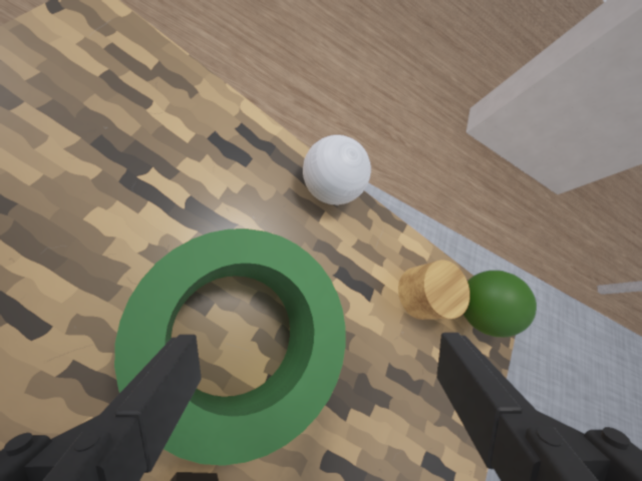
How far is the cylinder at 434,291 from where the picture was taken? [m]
It's roughly 0.231 metres from the lens.
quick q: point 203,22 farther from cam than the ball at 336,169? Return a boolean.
true
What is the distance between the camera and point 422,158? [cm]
154.6 centimetres.
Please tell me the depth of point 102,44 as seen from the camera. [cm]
Somewhere near 21.5 centimetres.
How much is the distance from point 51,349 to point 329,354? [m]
About 0.151 metres apart.
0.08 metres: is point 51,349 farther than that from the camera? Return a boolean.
true
